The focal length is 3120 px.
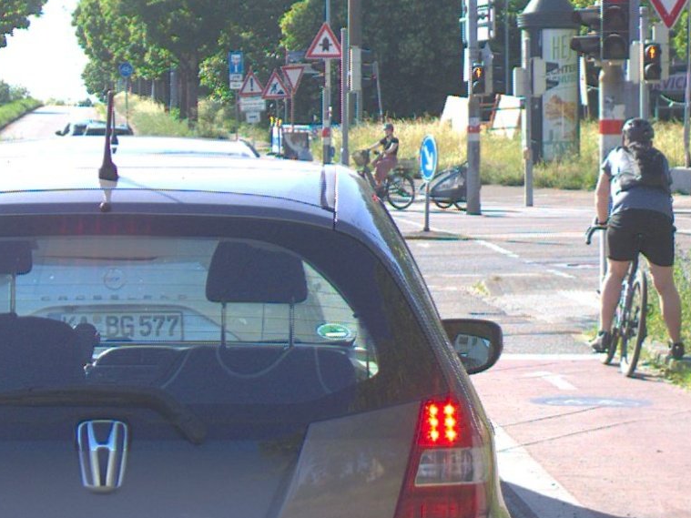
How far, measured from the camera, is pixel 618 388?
1983 centimetres

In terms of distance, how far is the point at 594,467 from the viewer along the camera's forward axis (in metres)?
15.3

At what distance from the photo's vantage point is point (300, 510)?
574 cm

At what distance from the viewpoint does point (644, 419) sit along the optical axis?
58.7ft

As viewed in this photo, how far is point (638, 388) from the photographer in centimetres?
1983

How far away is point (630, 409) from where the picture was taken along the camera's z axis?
60.8 feet

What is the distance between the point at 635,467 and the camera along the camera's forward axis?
1528 cm

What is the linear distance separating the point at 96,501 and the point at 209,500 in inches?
8.2

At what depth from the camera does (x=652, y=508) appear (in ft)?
45.1

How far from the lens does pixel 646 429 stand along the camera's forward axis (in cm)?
1726

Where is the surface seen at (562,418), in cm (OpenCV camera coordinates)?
(123, 90, 1781)

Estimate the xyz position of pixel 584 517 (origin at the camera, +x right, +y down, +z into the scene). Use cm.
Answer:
(101, 109, 1328)

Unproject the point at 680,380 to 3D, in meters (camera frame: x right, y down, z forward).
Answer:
(2.21, 0.80, 20.66)
